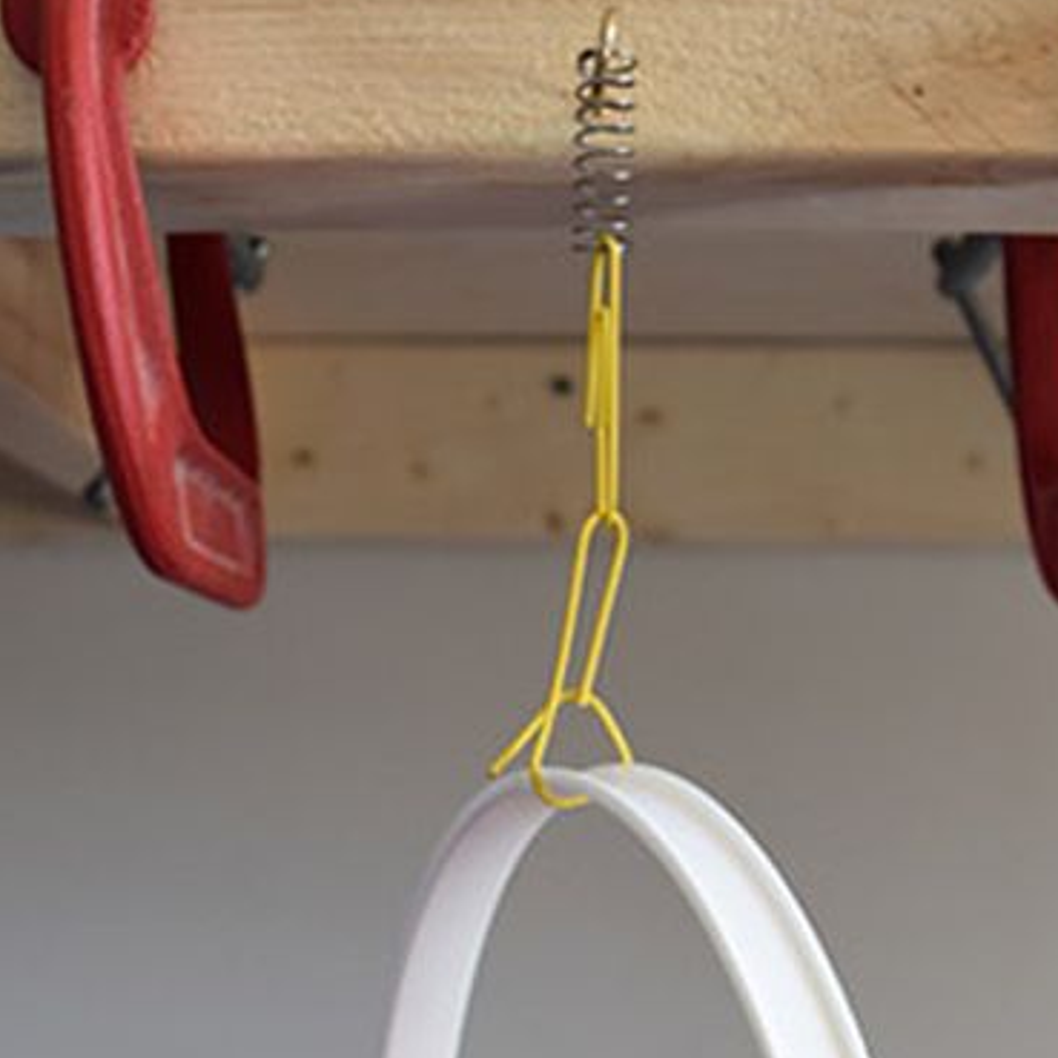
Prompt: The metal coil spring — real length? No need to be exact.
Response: Approximately 4 cm.

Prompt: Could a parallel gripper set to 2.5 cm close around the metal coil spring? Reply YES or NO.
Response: YES.

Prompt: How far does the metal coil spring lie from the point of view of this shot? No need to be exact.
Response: Approximately 59 cm.

